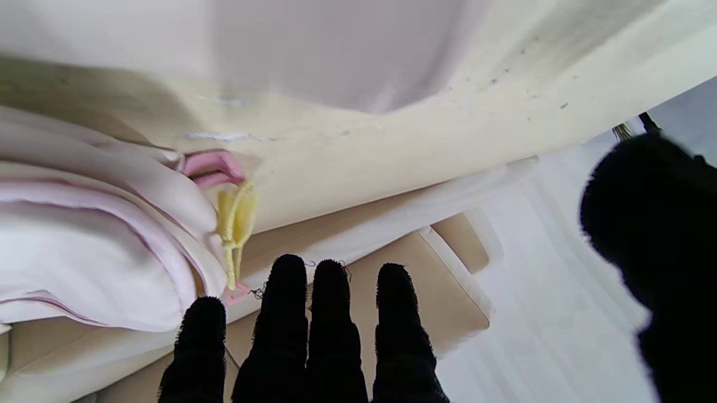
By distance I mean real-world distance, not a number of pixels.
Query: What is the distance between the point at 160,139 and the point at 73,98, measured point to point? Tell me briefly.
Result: Roughly 46 mm in a straight line.
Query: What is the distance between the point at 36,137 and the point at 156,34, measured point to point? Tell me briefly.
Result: Roughly 65 mm in a straight line.
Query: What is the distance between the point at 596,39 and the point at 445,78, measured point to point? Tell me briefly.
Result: Roughly 159 mm in a straight line.
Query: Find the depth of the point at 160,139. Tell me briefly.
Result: I'd estimate 167 mm.
